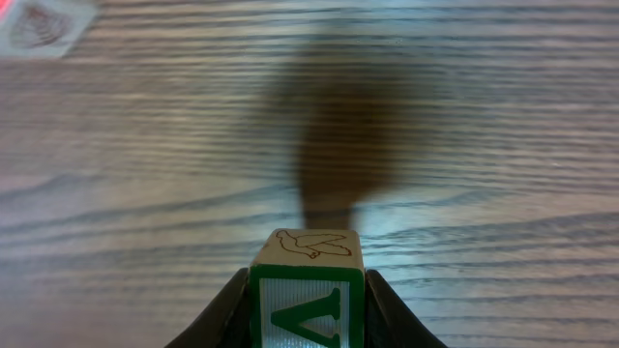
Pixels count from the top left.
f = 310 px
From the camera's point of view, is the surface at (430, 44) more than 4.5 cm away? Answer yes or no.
Yes
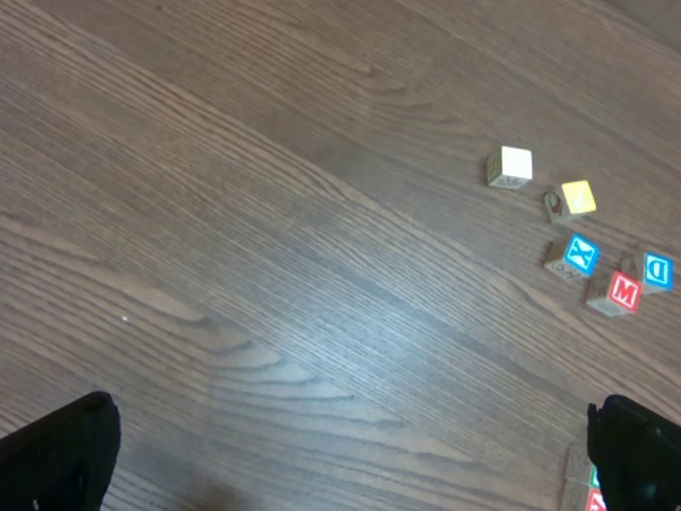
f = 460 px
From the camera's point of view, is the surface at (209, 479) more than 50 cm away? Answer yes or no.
No
